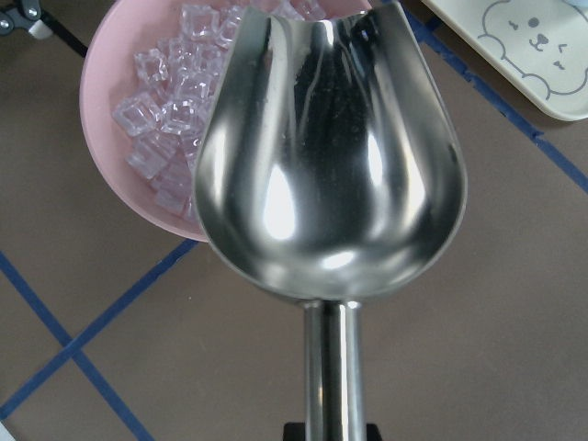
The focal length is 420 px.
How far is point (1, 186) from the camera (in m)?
0.370
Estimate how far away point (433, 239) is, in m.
0.130
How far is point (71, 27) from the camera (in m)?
0.386
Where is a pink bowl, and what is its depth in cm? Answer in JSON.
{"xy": [93, 102], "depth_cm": 28.2}
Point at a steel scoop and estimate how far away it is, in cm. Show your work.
Pixel: (331, 156)
Endpoints: (205, 231), (462, 214)
Size in the image = sqrt((462 - 205)^2 + (231 - 214)^2) = 258 px
Real size ≈ 8.0 cm
Depth = focal length * real size / size in the image = 420 * 8.0 / 258 = 13.0 cm
